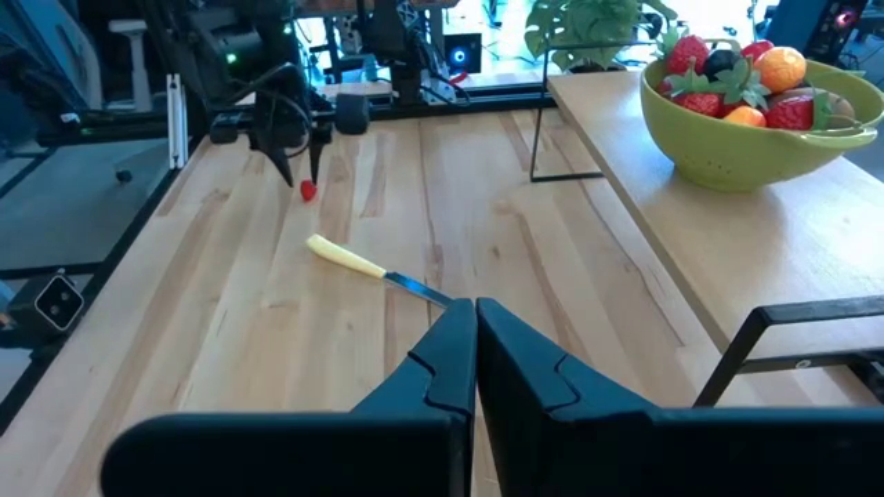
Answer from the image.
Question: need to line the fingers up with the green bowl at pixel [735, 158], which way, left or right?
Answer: To reach the green bowl at pixel [735, 158], the hand has to go right.

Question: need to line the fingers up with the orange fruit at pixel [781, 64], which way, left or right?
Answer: To reach the orange fruit at pixel [781, 64], the hand has to go right.

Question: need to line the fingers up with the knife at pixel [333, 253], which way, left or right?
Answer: To reach the knife at pixel [333, 253], the hand has to go left.

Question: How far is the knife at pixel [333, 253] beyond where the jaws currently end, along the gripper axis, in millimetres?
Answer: In the pointing direction, the distance still to close between the jaws and the knife at pixel [333, 253] is 380 mm.

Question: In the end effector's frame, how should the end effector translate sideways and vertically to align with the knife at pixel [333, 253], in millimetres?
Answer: Aligning the claw with the knife at pixel [333, 253] in the gripper's frame takes 131 mm left and 131 mm down.

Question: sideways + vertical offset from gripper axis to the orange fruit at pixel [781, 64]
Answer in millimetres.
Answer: To center the orange fruit at pixel [781, 64] on the tool axis, the gripper moves 212 mm right and 66 mm up.

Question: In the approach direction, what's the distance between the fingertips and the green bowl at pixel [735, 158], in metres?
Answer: Along where the gripper points, the separation between its tips and the green bowl at pixel [735, 158] is 0.193 m.

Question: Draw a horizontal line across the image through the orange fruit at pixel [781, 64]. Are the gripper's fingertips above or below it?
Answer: The gripper's fingertips appear below the orange fruit at pixel [781, 64] in the image.

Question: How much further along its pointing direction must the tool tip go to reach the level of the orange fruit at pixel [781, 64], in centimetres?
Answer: Depth-wise, along the approach, the orange fruit at pixel [781, 64] lies in front of the fingers by 21.8 cm.

